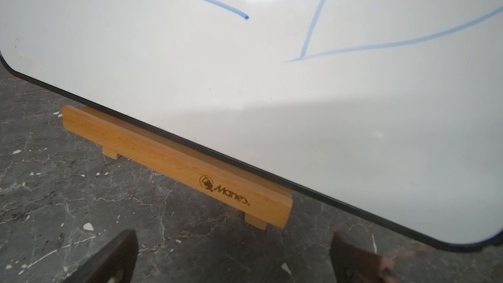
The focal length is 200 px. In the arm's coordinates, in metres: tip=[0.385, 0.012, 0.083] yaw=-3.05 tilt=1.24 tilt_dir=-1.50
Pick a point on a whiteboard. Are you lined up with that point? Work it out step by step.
Whiteboard: at (270, 70)
Spot straight below the gripper: (233, 273)
Offset right in the picture ≈ 0.016 m
Offset up in the picture ≈ 0.072 m
Picture right, in the arm's axes = (cos(yaw), sin(yaw)) = (cos(-3.05), sin(-3.05)) = (-0.996, -0.091)
Picture up, in the arm's axes = (-sin(yaw), cos(yaw)) = (0.091, -0.996)
Move = offset right * picture right + offset up * picture up = 0.016 * (-0.996, -0.091) + 0.072 * (0.091, -0.996) = (-0.009, -0.073) m
New position = tip + move = (0.385, 0.012) + (-0.009, -0.073) = (0.376, -0.061) m
Distance to move = sqrt((-0.009)^2 + (-0.073)^2) = 0.074 m
Lined up (within 0.02 m)? 0.074 >= 0.02, so no
